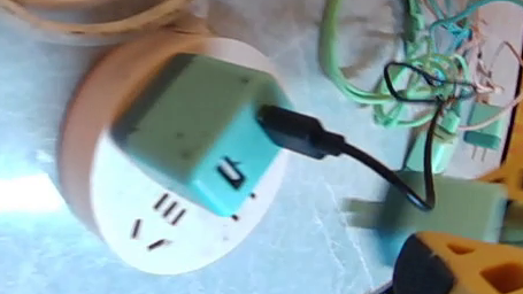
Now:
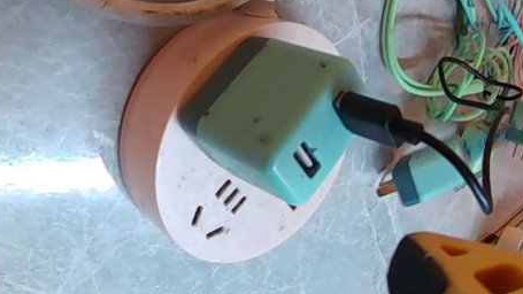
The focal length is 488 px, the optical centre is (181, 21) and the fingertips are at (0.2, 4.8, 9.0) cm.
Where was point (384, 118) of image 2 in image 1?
[304, 131]
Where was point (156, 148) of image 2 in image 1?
[90, 164]
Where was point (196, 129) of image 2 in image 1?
[126, 145]
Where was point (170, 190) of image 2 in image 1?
[108, 204]
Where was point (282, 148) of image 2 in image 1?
[203, 162]
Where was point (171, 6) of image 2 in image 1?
[98, 26]
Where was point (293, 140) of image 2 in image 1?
[214, 154]
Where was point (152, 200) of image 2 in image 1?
[91, 214]
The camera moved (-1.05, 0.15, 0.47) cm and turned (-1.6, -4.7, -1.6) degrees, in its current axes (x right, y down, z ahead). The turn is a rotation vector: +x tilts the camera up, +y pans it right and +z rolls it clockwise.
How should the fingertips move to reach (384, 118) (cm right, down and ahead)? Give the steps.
In image 1: (304, 131)
Lens distortion: too large to triangulate
Depth by eye ≈ 11.2 cm
Right of the camera ≈ 5.1 cm
Down from the camera ≈ 2.4 cm
Offset = (right, down, depth) - fingertips = (5.1, 2.4, 11.2) - (0.2, 4.8, 9.0) = (4.9, -2.4, 2.2) cm
Between the fingers? no
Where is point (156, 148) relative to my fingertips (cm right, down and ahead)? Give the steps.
In image 1: (90, 164)
Lens distortion: too large to triangulate
Depth by eye ≈ 15.3 cm
Right of the camera = (x - centre x) × depth / focal length = (156 - 181) × 15.3 / 488 = -0.8 cm
Down from the camera = (y - centre y) × depth / focal length = (148 - 21) × 15.3 / 488 = 4.0 cm
Offset = (right, down, depth) - fingertips = (-0.8, 4.0, 15.3) - (0.2, 4.8, 9.0) = (-1.0, -0.8, 6.3) cm
Between the fingers? no
